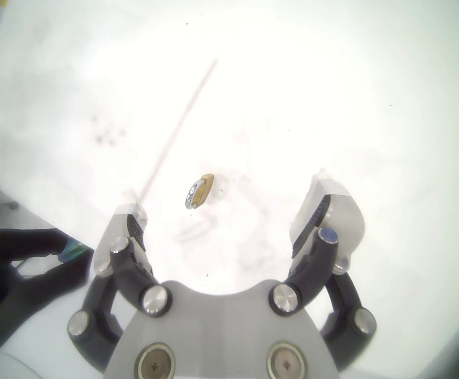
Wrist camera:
Measured along its longest side, the padlock is about 5.2 cm.
From where the picture was taken, the padlock is about 22.0 cm away.
